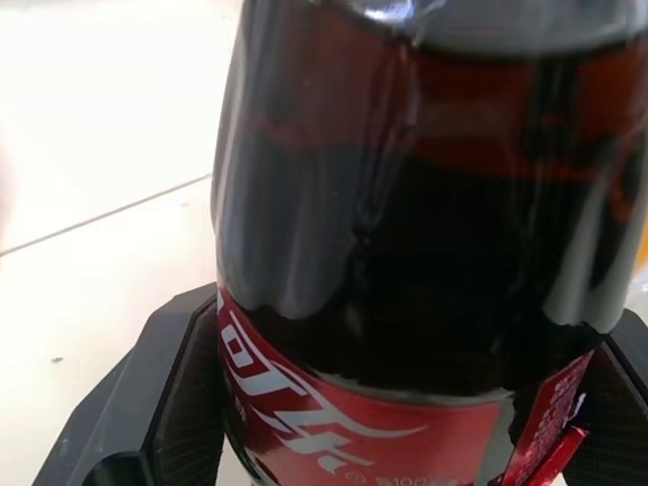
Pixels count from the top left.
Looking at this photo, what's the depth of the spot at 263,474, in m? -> Somewhere near 0.071 m.
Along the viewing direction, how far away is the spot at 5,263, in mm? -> It's 201 mm away.
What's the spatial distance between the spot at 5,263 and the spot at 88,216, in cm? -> Roughly 3.7 cm in a straight line.
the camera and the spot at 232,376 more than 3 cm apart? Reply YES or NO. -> YES
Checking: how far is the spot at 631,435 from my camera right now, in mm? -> It's 63 mm away.
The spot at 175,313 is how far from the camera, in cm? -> Its depth is about 7.6 cm.
